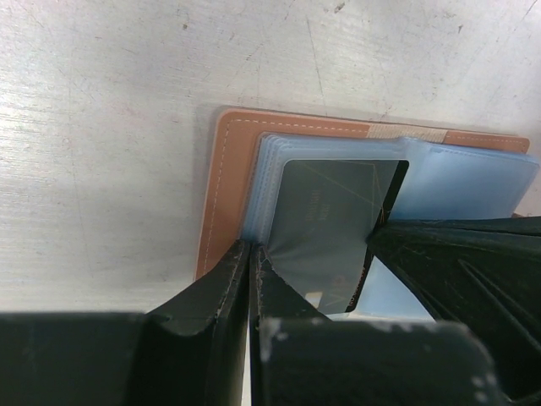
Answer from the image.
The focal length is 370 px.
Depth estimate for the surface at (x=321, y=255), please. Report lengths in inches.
About 6.2 in.
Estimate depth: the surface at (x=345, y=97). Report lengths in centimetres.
It's roughly 13.0 cm from the lens.
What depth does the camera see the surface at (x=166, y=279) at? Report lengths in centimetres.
I'd estimate 14.3 cm.
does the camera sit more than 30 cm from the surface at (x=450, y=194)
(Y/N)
N
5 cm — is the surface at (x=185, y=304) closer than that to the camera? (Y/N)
N
